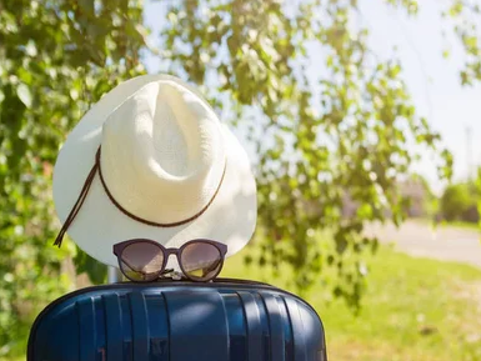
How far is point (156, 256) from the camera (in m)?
1.82
